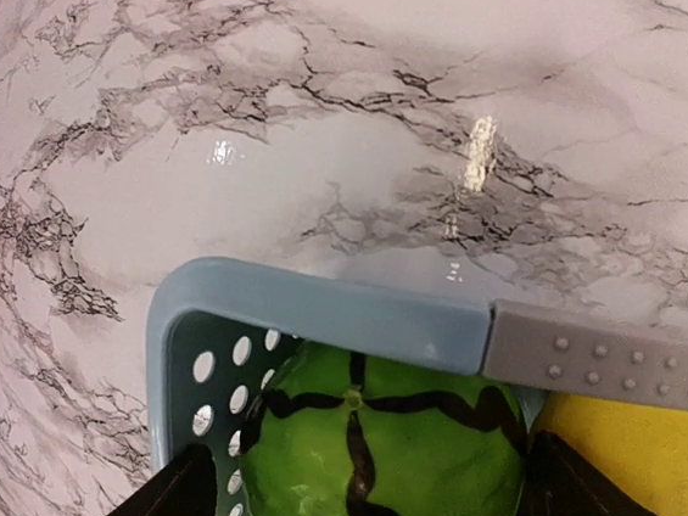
The basket at pixel (581, 353) — left of the gripper or not?
=> No
Should the arm shift up or down, in the image from its camera, to be aimed at the basket at pixel (581, 353)?
=> up
